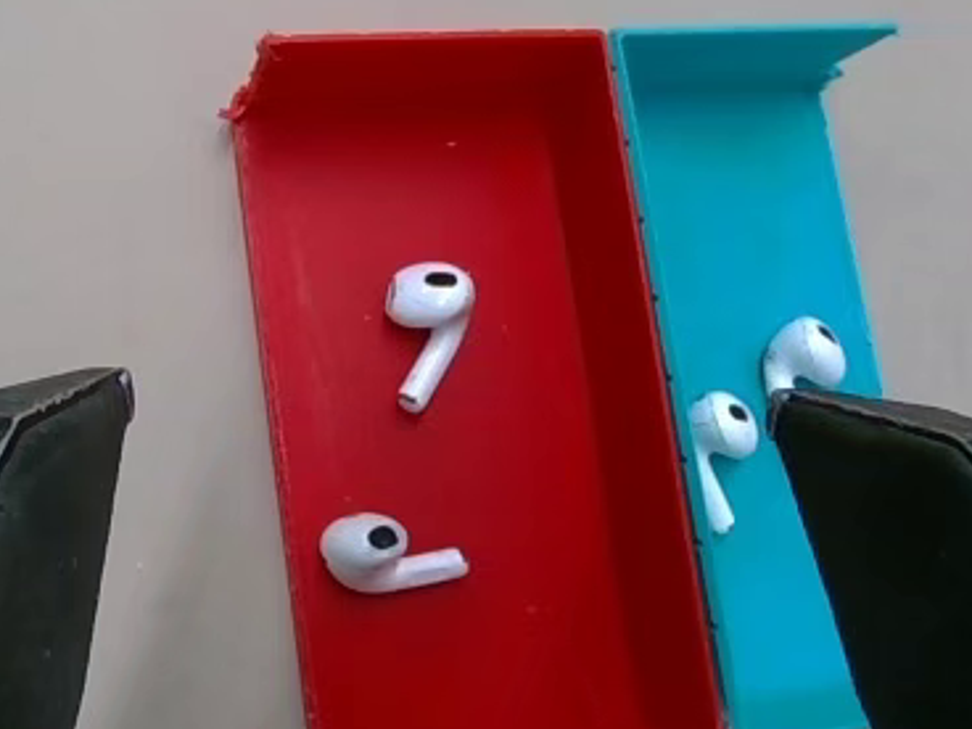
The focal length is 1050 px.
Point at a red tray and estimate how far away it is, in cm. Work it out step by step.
Position in the image: (540, 682)
Endpoints: (273, 448), (663, 392)
Apparent size = sqrt((663 - 273)^2 + (448 - 392)^2) = 394 px
Actual size ≈ 7.7 cm
Depth = focal length * actual size / apparent size = 1050 * 7.7 / 394 = 20.5 cm
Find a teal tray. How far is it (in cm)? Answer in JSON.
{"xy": [746, 220], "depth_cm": 24.1}
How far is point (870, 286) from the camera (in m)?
0.245
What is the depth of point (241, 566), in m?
0.203
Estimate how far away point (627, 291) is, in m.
0.208
